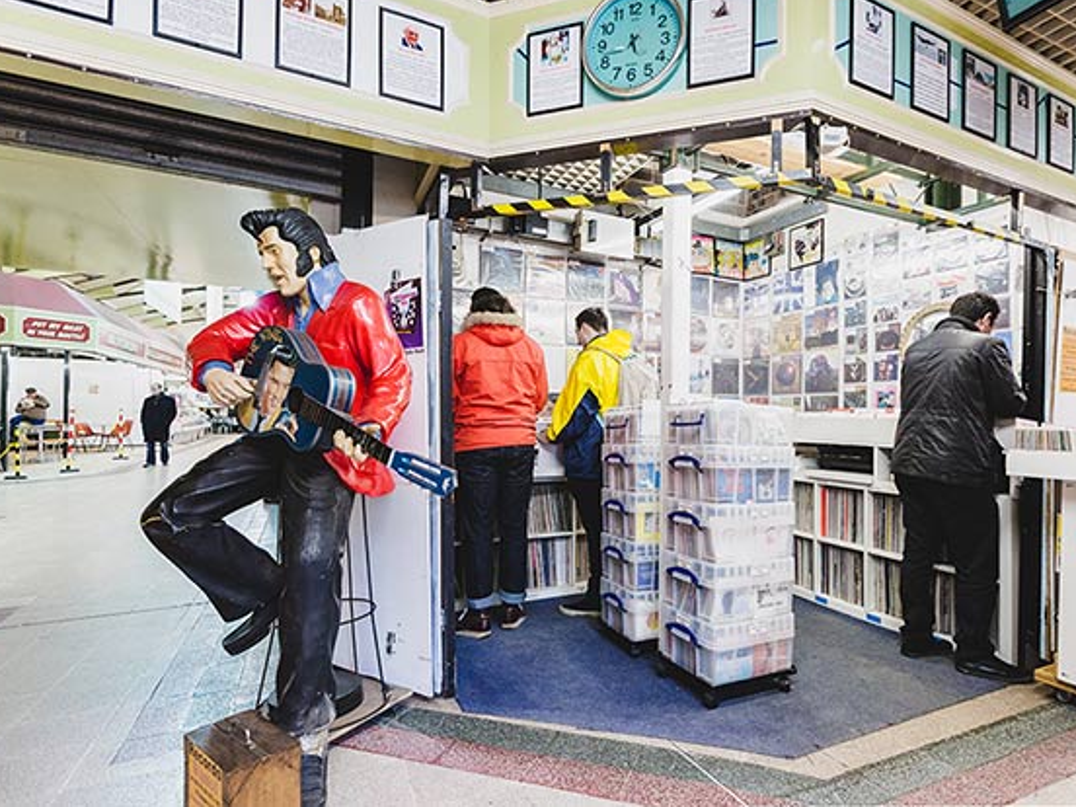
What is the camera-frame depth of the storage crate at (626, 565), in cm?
309.8
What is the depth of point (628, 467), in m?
3.12
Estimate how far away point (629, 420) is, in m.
3.15
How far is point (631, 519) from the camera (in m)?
3.11
